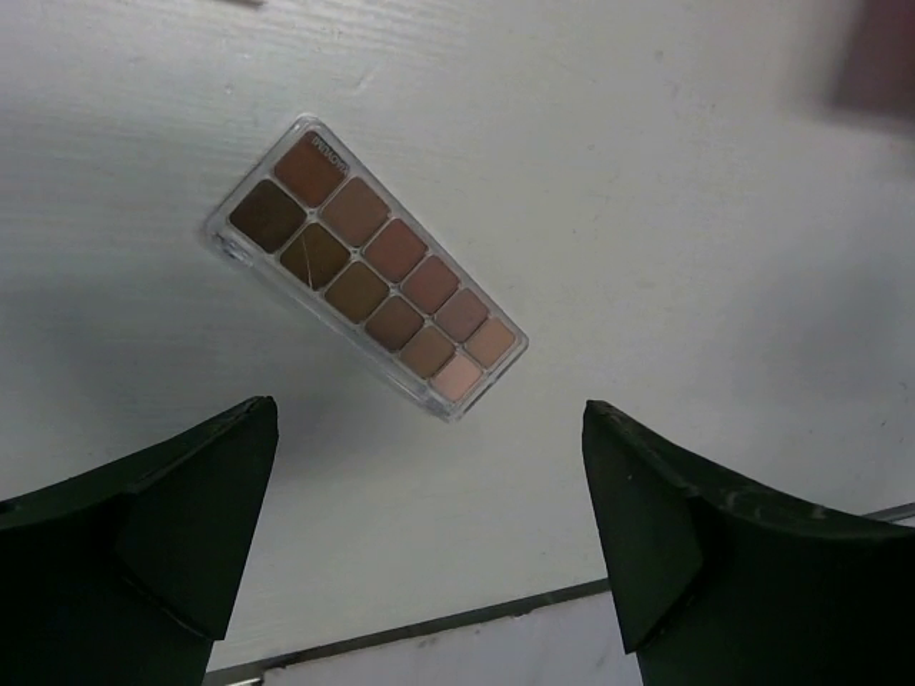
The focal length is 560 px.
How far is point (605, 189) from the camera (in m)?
0.24
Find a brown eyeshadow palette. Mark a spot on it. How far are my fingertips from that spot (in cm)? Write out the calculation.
Where the fingertips would meet: at (426, 411), depth ≈ 14.9 cm
Brown eyeshadow palette: at (309, 220), depth ≈ 19.2 cm
Forward = object depth - fingertip depth = 19.2 - 14.9 = 4.3 cm
Right of the fingertips ≈ -4.2 cm
Down from the fingertips ≈ -6.1 cm
Straight-line distance = sqrt(forward^2 + right^2 + down^2) = sqrt(4.3^2 + (-4.2)^2 + (-6.1)^2) = 8.6 cm
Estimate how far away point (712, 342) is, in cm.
31.6
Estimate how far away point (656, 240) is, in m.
0.27
